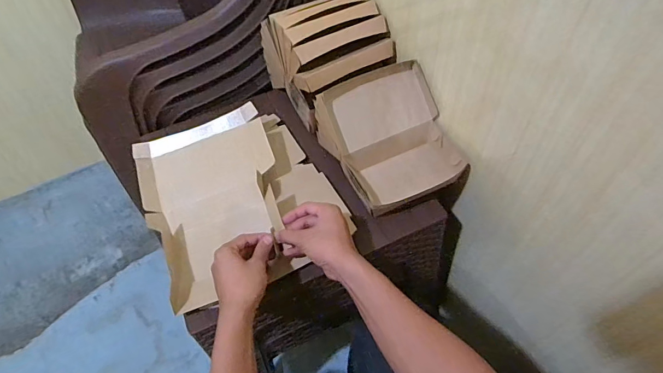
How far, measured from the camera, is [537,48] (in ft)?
1.529

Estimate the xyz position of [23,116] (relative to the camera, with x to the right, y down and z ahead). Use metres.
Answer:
(-1.063, -0.242, 1.386)

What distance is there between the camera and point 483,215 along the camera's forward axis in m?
0.708

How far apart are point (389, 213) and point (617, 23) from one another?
39.5cm

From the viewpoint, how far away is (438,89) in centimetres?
67.8

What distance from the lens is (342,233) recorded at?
0.551 metres

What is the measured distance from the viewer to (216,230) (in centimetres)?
66.0

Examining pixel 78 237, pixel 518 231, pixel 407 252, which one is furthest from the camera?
pixel 78 237

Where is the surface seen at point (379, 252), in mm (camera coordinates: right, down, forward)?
(81, 113, 683)

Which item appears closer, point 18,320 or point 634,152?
point 634,152

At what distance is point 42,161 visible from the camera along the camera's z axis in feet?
5.008

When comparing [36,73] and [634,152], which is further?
[36,73]

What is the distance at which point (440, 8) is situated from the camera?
0.590 m

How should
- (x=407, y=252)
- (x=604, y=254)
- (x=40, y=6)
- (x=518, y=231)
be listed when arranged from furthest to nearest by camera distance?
(x=40, y=6) → (x=407, y=252) → (x=518, y=231) → (x=604, y=254)

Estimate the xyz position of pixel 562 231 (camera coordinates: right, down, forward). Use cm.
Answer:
(31.3, 6.1, 54.5)

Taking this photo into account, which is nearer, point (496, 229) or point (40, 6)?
point (496, 229)

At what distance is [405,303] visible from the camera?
492 millimetres

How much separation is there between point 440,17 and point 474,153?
0.718ft

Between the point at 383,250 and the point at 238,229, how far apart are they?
0.244 metres

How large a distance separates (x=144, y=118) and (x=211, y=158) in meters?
0.240

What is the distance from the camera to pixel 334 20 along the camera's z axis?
27.59 inches

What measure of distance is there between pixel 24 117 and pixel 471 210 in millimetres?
1507

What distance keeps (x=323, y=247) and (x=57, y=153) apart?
4.686ft
